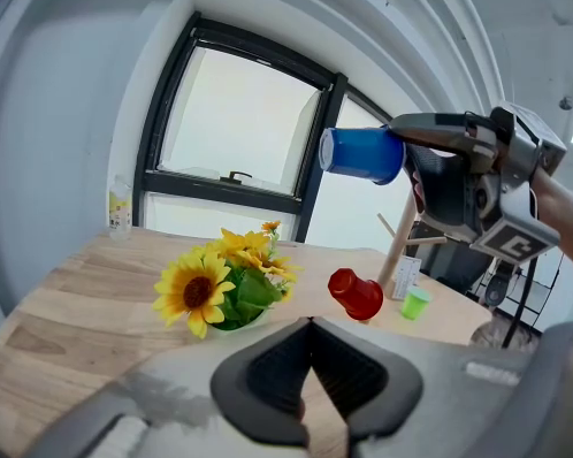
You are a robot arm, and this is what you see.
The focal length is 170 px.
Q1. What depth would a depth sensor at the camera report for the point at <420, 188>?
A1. Looks like 15.1cm.

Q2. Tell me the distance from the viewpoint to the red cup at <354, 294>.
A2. Roughly 22.6cm from the viewpoint.

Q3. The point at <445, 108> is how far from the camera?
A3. Approximately 91.1cm.

